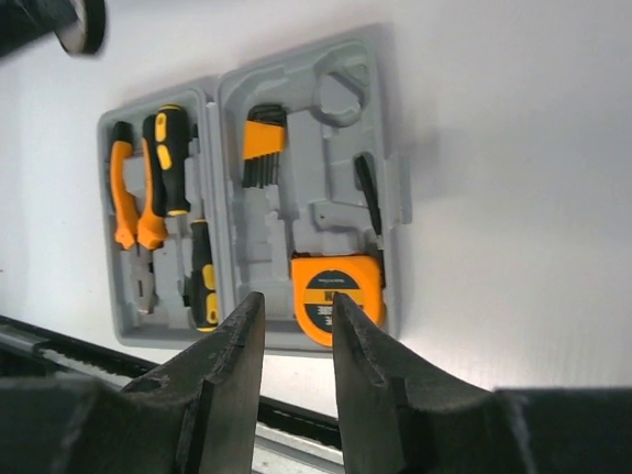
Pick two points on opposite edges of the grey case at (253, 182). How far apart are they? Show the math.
Actual span ≈ 19.9 cm
Endpoints: (243, 68), (270, 350)
Apparent span = √((270 − 243)² + (350 − 68)²) = 283 px
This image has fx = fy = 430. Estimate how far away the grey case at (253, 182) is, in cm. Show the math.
Depth = focal length × actual span / apparent span = 430 × 19.9 / 283 = 30.2 cm
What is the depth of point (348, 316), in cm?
11.5
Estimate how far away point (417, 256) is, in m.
0.273
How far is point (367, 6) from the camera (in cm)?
27.9
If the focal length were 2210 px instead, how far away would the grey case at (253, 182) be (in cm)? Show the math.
Depth = focal length × actual span / apparent span = 2210 × 19.9 / 283 = 155.4 cm
